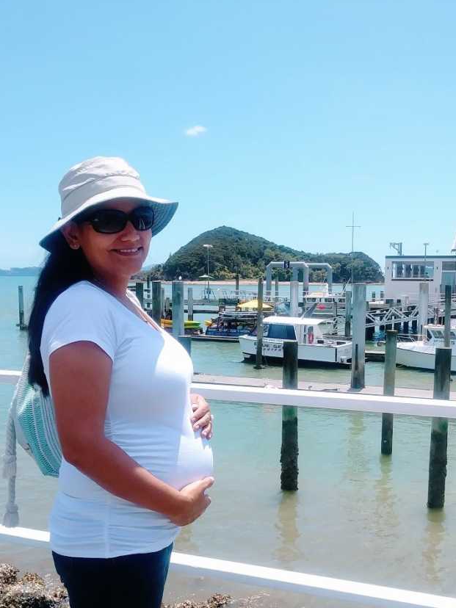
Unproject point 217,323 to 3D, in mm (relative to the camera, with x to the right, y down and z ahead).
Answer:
(-561, 1091, 38558)

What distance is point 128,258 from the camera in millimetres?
1515

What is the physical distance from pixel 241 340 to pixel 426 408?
27888 mm

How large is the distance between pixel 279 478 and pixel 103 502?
441 inches

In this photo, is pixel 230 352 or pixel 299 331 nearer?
pixel 299 331

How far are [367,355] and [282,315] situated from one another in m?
7.77

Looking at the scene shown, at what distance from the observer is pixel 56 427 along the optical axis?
1339 millimetres

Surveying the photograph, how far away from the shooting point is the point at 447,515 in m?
10.1

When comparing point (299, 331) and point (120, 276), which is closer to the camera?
point (120, 276)

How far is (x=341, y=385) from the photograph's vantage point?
2204cm

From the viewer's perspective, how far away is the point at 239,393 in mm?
2189

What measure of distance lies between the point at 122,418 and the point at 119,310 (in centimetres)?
21

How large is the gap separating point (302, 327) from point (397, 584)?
803 inches

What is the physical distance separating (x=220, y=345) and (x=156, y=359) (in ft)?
114

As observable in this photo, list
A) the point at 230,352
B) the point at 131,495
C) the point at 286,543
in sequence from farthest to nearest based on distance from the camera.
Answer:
the point at 230,352
the point at 286,543
the point at 131,495

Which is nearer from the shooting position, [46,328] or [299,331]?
[46,328]

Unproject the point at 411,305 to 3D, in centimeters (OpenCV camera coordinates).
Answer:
(1057, 7, 3983)

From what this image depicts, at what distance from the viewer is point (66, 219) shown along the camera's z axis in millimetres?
1427

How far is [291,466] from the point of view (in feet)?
36.7

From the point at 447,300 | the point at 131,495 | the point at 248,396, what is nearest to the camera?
the point at 131,495

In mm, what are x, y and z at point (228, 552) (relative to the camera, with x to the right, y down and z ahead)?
(-3, 3093, 8491)

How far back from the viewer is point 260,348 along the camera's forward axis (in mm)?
28412

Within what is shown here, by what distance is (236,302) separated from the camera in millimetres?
48282
